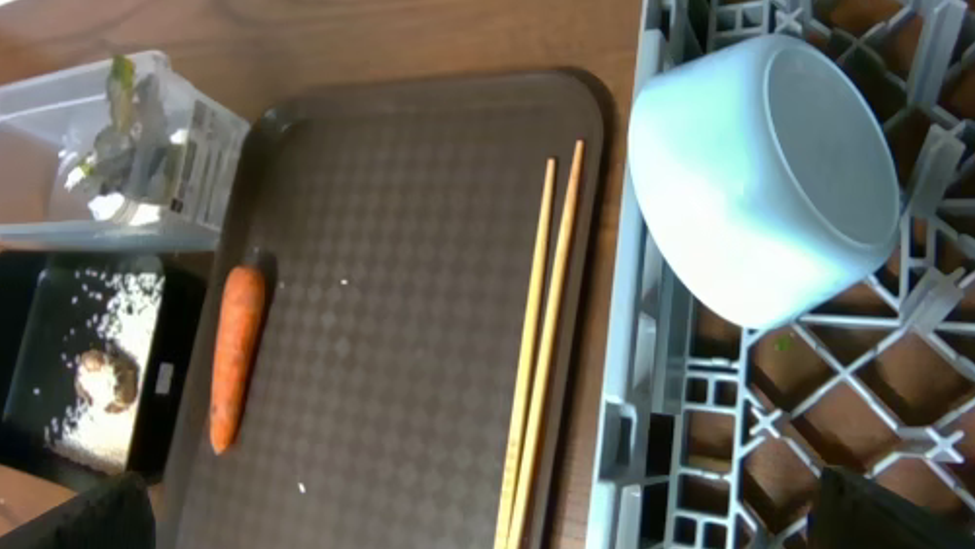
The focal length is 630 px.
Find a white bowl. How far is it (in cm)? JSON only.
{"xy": [759, 158], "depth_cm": 21.0}
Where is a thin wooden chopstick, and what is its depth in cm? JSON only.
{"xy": [547, 182], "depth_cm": 38.3}
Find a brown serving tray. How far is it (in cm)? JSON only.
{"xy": [327, 532], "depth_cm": 40.6}
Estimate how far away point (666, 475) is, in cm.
30.1
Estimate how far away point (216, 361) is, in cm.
45.7
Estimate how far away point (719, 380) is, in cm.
30.8
